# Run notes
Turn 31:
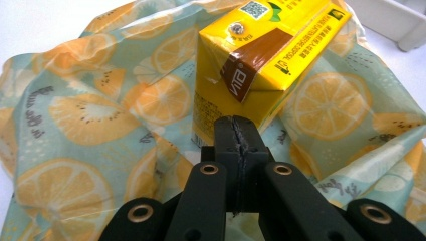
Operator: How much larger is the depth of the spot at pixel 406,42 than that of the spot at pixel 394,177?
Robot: Just about 141 mm.
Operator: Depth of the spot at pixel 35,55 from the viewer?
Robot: The spot at pixel 35,55 sits about 126 mm away.
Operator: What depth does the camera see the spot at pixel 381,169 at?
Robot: It's about 104 mm away.
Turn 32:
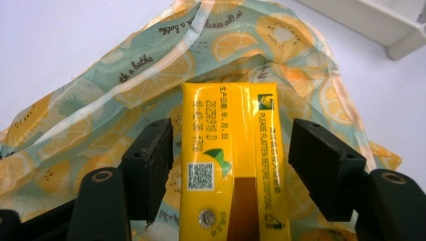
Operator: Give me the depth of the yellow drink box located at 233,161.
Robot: Somewhere near 69 mm.
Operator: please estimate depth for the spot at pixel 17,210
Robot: It's 131 mm away.
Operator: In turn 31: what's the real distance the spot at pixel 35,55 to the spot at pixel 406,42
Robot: Best guess: 344 mm.
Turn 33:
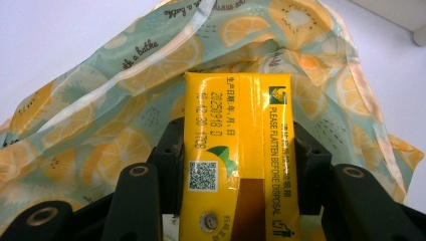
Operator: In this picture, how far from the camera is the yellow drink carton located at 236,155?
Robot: It's 79 mm away.
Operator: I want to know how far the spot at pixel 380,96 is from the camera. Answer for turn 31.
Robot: It's about 129 mm away.
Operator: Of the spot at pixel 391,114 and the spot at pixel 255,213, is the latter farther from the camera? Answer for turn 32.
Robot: No.
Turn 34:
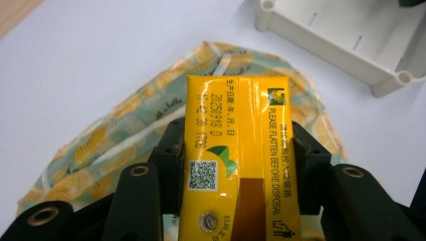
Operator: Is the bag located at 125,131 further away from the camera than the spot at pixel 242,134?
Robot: Yes.
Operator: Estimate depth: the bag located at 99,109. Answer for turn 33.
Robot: About 120 mm.
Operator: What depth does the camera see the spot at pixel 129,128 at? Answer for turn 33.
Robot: 182 mm.
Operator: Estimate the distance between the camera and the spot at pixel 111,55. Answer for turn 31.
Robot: Approximately 140 mm.
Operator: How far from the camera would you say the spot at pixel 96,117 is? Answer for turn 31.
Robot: Its depth is about 114 mm.
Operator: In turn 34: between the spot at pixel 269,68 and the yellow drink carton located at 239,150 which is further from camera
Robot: That would be the spot at pixel 269,68.
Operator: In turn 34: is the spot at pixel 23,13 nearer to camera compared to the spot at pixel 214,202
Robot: No.
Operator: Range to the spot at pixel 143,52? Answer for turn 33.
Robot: Roughly 132 mm from the viewpoint.
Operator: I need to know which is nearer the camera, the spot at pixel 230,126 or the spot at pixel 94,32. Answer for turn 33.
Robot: The nearer one is the spot at pixel 230,126.
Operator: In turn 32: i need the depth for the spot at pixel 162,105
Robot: The camera is 193 mm from the spot at pixel 162,105.
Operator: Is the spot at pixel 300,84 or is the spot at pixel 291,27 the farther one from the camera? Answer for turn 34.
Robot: That would be the spot at pixel 291,27.
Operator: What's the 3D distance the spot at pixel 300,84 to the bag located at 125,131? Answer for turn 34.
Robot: Best guess: 161 mm.
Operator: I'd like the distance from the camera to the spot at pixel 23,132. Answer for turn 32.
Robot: Estimated at 130 mm.
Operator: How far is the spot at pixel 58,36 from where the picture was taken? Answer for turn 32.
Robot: 211 mm.
